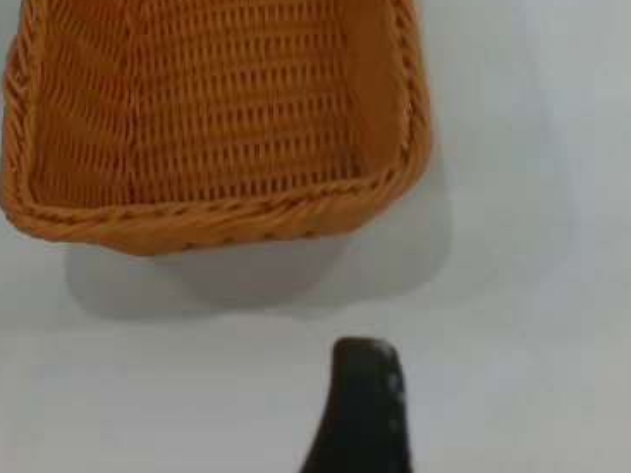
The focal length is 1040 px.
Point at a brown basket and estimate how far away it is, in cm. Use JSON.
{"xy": [217, 83], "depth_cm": 58.5}
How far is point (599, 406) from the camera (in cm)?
46.3
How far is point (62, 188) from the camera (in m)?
0.51
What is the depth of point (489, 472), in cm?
45.6
